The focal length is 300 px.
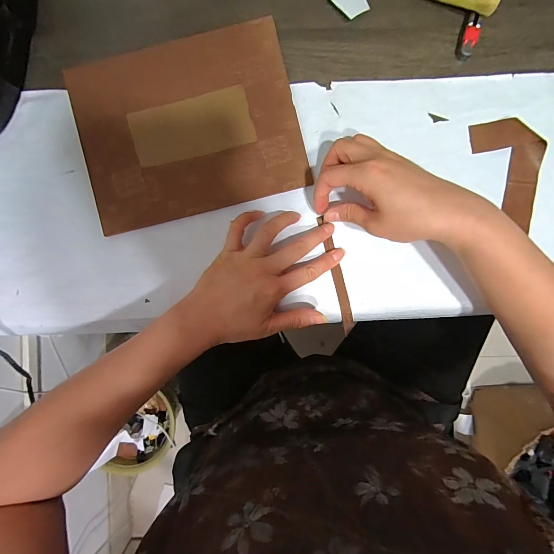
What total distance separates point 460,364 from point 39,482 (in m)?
0.500

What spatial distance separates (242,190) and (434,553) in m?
0.326

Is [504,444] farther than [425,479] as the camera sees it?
Yes

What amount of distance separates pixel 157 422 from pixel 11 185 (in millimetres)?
652

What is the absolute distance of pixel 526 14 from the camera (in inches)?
12.79

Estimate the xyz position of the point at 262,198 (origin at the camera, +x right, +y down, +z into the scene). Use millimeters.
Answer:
(-16, -86, 327)

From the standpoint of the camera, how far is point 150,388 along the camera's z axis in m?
0.278

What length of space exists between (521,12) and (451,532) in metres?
0.494

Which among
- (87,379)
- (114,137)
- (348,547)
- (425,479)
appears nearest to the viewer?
(348,547)

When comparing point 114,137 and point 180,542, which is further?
point 114,137

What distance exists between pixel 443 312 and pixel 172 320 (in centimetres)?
29.2

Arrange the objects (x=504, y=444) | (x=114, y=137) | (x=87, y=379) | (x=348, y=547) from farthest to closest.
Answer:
1. (x=504, y=444)
2. (x=114, y=137)
3. (x=87, y=379)
4. (x=348, y=547)

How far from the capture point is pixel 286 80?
32.2 cm

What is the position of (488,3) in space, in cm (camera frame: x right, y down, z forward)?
(20.9, -27.1, 29.6)

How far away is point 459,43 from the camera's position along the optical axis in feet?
1.065

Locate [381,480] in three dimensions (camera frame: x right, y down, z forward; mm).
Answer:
(79, 153, 225)

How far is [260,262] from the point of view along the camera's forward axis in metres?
0.294

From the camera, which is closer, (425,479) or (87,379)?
(425,479)

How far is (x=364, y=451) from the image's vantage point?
255 millimetres

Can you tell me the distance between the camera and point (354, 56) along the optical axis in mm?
324

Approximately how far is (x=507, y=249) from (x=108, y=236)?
377mm

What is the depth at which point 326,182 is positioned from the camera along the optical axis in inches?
11.13

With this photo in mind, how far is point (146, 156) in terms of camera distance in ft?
1.066
